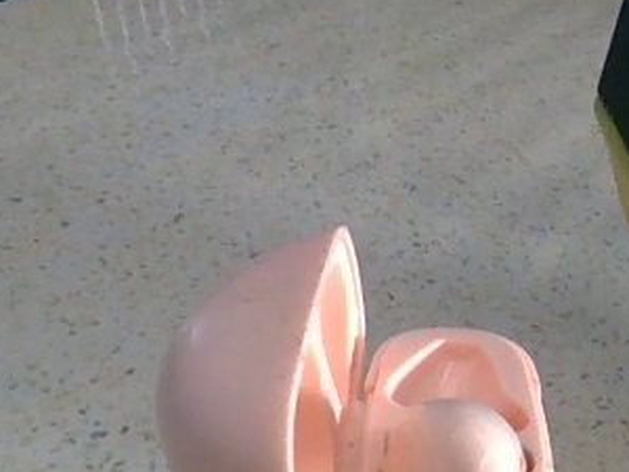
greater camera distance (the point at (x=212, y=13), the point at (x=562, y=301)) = point at (x=212, y=13)
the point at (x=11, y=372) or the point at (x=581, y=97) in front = point at (x=11, y=372)
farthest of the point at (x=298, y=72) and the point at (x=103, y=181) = point at (x=298, y=72)
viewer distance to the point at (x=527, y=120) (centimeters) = 42.0
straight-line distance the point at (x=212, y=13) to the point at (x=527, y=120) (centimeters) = 23.1
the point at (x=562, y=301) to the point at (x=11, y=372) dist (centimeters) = 19.8
